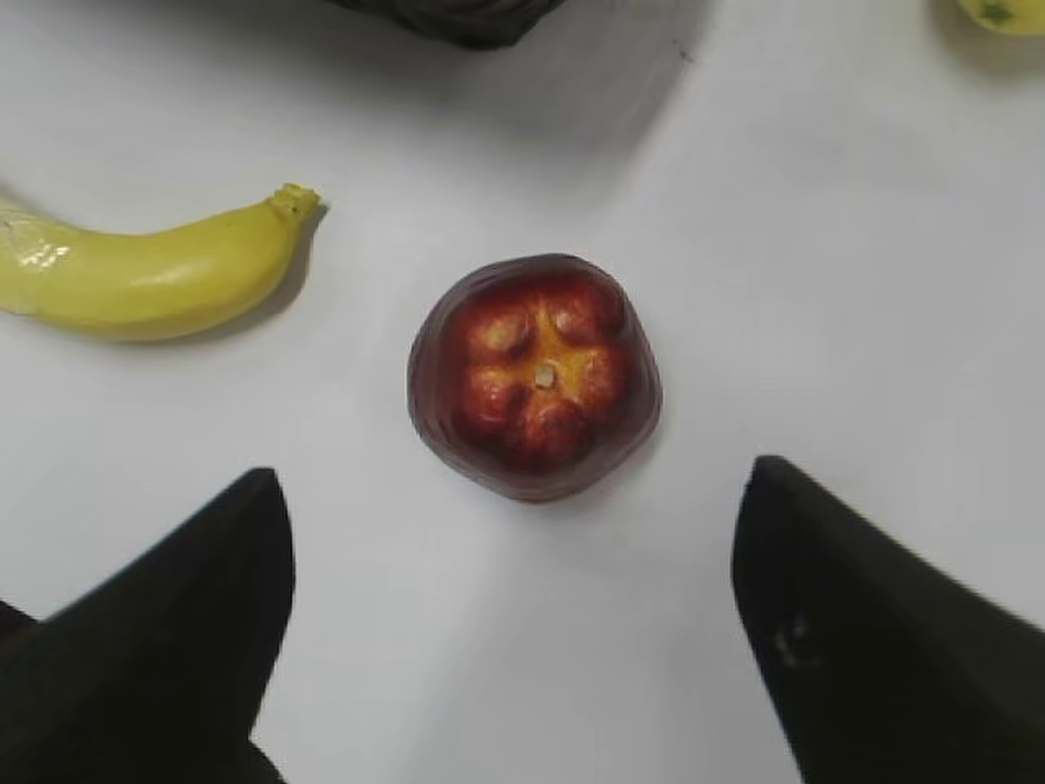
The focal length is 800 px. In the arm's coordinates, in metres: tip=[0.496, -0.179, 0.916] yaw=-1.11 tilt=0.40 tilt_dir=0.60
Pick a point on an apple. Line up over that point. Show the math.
Apple: at (534, 379)
Where the gripper would land: (528, 466)
Offset right in the image ≈ 0.001 m
Offset up in the image ≈ 0.020 m
Image right, in the arm's axes = (cos(yaw), sin(yaw)) = (cos(-1.11), sin(-1.11)) = (0.445, -0.896)
Image up, in the arm's axes = (-sin(yaw), cos(yaw)) = (0.896, 0.445)
Move = offset right × image right + offset up × image up = 0.001 × (0.445, -0.896) + 0.020 × (0.896, 0.445) = (0.018, 0.008) m
Target = tip + move = (0.496, -0.179) + (0.018, 0.008) = (0.514, -0.171) m
Length of the move = √(0.018² + 0.008²) = 0.01970 m
Lined up already (within 0.02 m)? 0.01970 < 0.02, so yes
